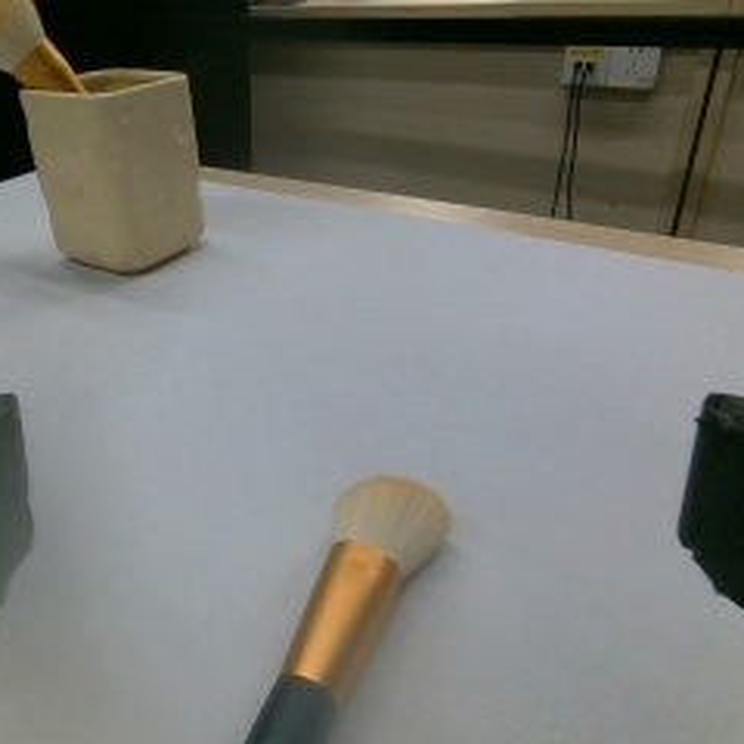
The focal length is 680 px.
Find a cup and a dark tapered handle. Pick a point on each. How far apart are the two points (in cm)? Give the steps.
Cup: at (113, 147), depth ~ 38.0 cm
Dark tapered handle: at (296, 714), depth ~ 16.0 cm
Difference across the image ~ 23.2 cm
Depth difference = 38.0 - 16.0 = 22.0 cm
Straight-line distance = sqrt(difference across the image**2 + depth difference**2) = sqrt(23.2**2 + 22.0**2) = 32.0 cm
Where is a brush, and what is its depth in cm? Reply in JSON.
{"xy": [392, 519], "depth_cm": 20.5}
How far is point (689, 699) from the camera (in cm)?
17.0
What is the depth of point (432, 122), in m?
1.537
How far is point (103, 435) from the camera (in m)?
0.281
